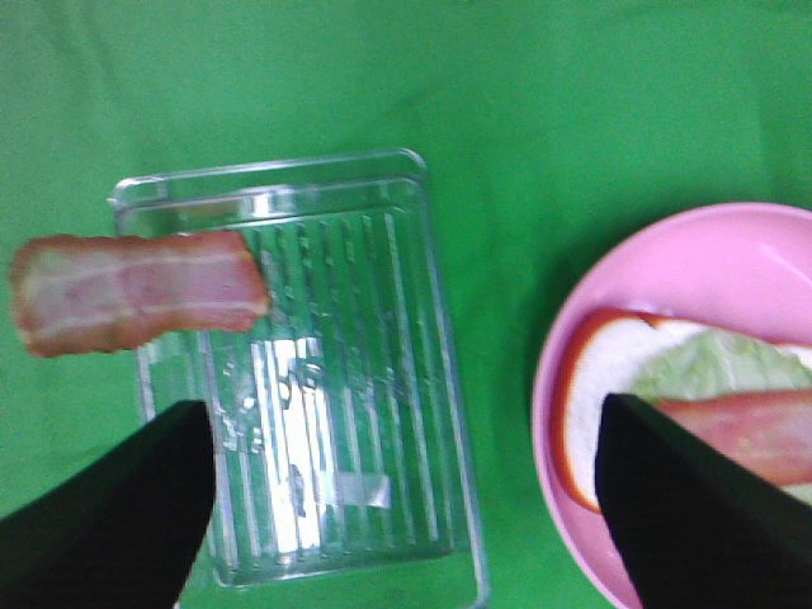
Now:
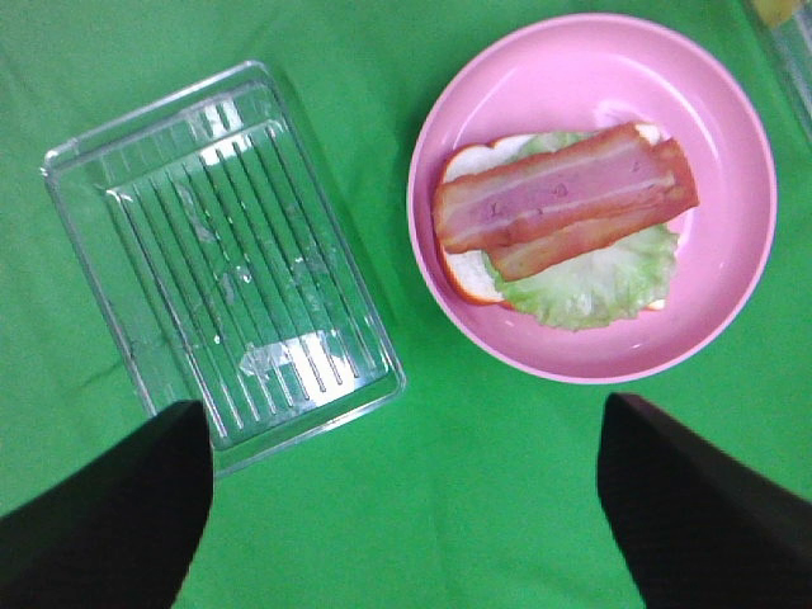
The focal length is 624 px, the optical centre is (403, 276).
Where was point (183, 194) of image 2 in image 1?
[266, 261]
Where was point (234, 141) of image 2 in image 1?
[343, 218]
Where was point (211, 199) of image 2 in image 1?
[297, 277]
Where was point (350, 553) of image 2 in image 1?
out of view
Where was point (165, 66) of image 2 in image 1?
[289, 108]
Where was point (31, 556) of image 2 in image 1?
on the gripper
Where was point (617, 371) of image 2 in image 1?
out of view
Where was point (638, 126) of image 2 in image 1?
out of view
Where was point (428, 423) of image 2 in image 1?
out of view
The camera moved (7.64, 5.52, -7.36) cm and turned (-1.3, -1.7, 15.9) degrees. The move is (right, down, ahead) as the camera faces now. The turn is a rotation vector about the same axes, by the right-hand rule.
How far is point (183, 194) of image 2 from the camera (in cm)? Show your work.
Same point in image 1: (266, 261)
Lens distortion: small
Without the rotation = (266, 261) rotated by (1.3, 1.7, -15.9) degrees = (284, 282)
Disparity in x = 284 - 183 = 101 px
Pixels from centre = 284 - 403 = -119 px
Depth = (focal length * move right - pixels from centre * move ahead) / disparity = (624 * 7.64 - (-119) * (-7.36)) / 101 = (4767.36 - 875.84) / 101 = 3891.52 / 101 = 38.5 cm
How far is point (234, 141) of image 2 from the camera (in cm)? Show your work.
Same point in image 1: (343, 218)
Lens distortion: small
Without the rotation = (343, 218) rotated by (1.3, 1.7, -15.9) degrees = (346, 220)
Disparity in x = 346 - 234 = 112 px
Pixels from centre = 346 - 403 = -57 px
Depth = (focal length * move right - pixels from centre * move ahead) / disparity = (624 * 7.64 - (-57) * (-7.36)) / 112 = (4767.36 - 419.52) / 112 = 4347.84 / 112 = 38.8 cm
